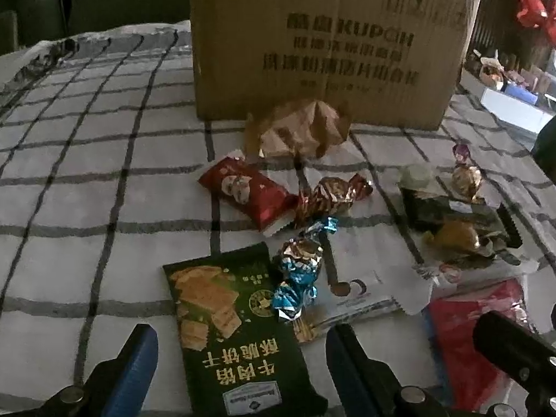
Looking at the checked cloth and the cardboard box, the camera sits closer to the checked cloth.
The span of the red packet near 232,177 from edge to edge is 23 mm.
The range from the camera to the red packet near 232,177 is 184 mm.
